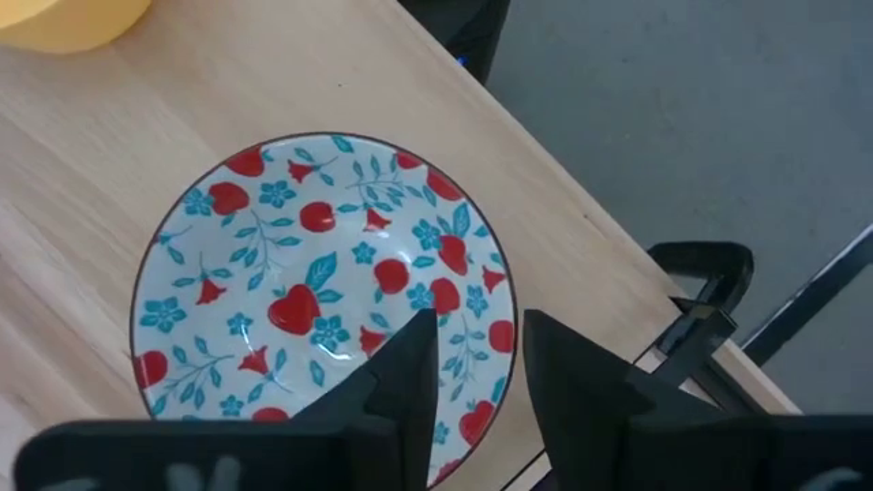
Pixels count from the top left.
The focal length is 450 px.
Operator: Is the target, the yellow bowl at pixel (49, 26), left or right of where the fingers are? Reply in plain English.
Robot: With respect to the fingers, the yellow bowl at pixel (49, 26) is located on the left.
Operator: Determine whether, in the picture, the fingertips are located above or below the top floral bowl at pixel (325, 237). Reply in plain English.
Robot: In the picture, the fingertips are below the top floral bowl at pixel (325, 237).
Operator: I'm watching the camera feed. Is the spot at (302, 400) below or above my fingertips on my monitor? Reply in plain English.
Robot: The spot at (302, 400) appears below the fingertips in the image.
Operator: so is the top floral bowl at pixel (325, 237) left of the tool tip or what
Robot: Yes.
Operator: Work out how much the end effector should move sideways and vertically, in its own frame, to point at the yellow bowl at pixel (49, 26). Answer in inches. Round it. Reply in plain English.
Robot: In the gripper's own frame, pointing the fingers straight at the yellow bowl at pixel (49, 26) calls for a shift of 6 in to the left and 3 in up.
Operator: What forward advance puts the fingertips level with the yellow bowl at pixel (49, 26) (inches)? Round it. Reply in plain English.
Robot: The axial distance from the jaws to the yellow bowl at pixel (49, 26) is 4 in.
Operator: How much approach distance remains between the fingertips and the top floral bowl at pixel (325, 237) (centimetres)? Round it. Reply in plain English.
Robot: The forward offset of the top floral bowl at pixel (325, 237) from the gripper's fingertips along the gripper's axis is 6 cm.
